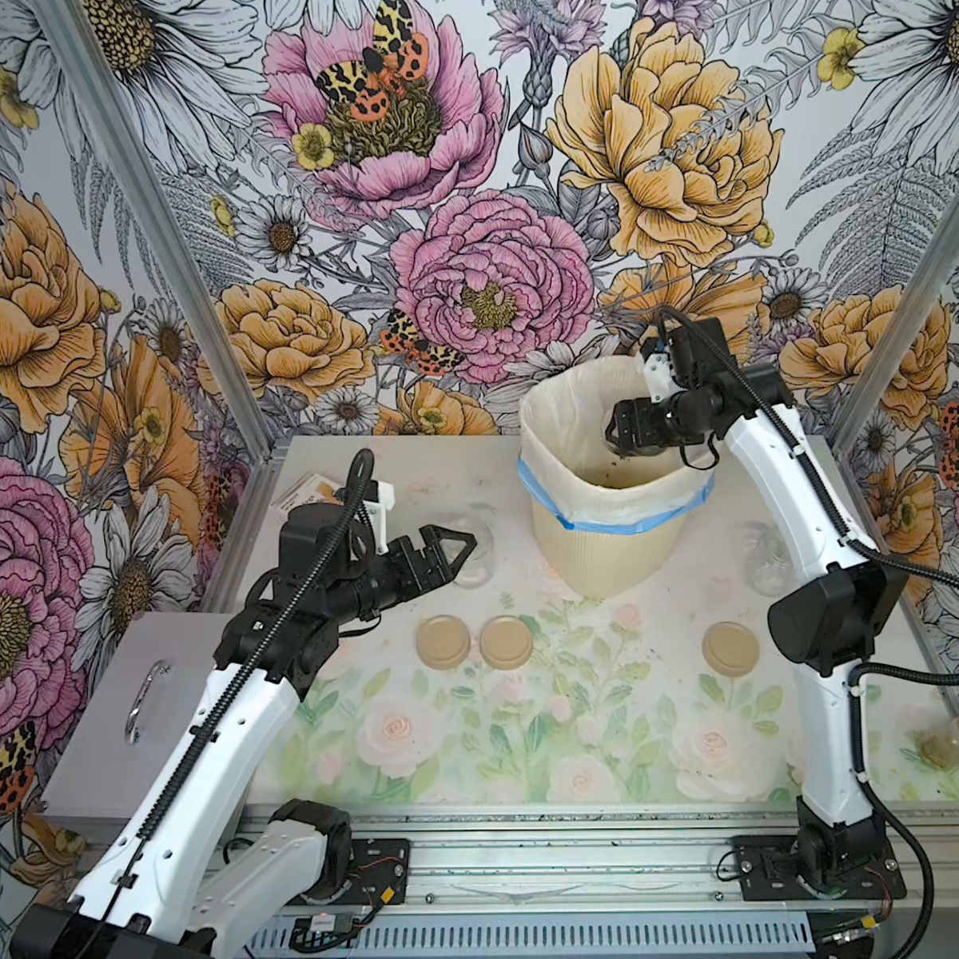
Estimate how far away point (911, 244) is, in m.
0.965
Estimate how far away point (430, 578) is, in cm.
65.3
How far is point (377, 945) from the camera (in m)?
0.710
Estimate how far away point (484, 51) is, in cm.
76.9
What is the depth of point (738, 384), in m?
0.631
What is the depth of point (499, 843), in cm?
79.0
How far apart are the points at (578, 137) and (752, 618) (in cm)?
77.2
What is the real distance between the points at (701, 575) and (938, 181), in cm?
68.9
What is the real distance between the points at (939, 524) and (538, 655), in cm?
68.9
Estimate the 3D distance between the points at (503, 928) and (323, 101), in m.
1.071
